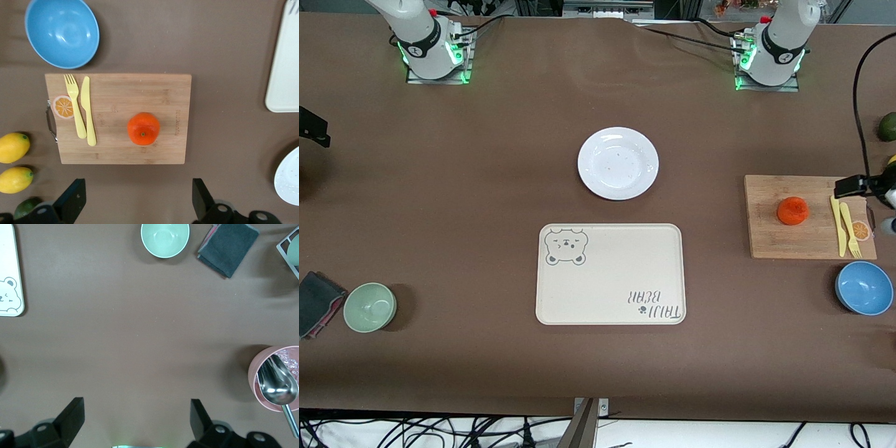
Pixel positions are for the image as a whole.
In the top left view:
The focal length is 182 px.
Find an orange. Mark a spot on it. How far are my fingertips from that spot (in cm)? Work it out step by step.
Where the fingertips would meet: at (139, 182), depth ≈ 16.4 cm
Orange: at (142, 129), depth ≈ 39.2 cm
Forward = object depth - fingertip depth = 39.2 - 16.4 = 22.8 cm
Right of the fingertips ≈ -0.6 cm
Down from the fingertips ≈ -3.0 cm
Straight-line distance = √(forward² + right² + down²) = √(22.8² + (-0.6)² + (-3.0)²) = 23.0 cm
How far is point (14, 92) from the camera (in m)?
0.427
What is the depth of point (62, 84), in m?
0.411
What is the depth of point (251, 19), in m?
0.384
